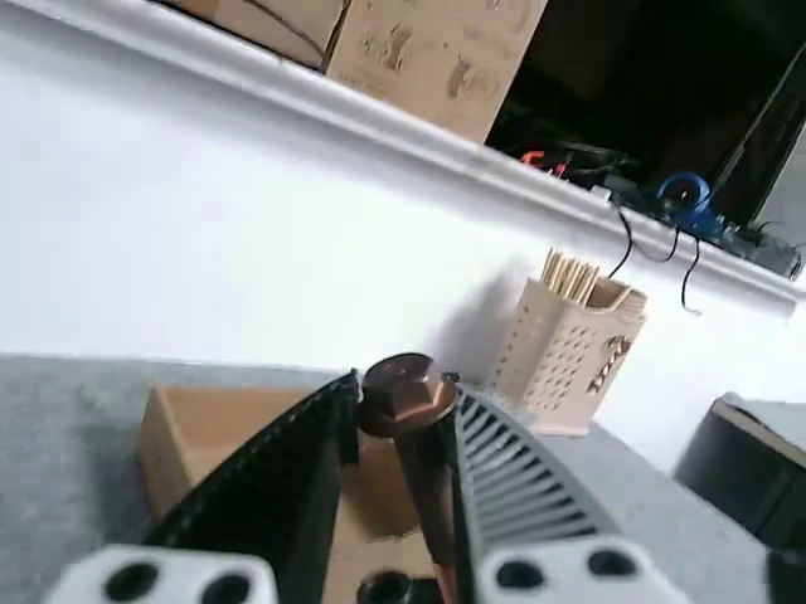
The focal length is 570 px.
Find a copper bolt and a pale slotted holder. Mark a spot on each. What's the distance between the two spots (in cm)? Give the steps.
Copper bolt: at (408, 393), depth ≈ 10.9 cm
Pale slotted holder: at (567, 352), depth ≈ 60.6 cm
Gap across the image ≈ 17.8 cm
Depth gap = 60.6 - 10.9 = 49.7 cm
Straight-line distance = sqrt(gap across the image^2 + depth gap^2) = sqrt(17.8^2 + 49.7^2) = 52.8 cm
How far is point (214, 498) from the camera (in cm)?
9.0
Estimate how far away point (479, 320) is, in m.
0.69
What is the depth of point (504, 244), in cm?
65.4
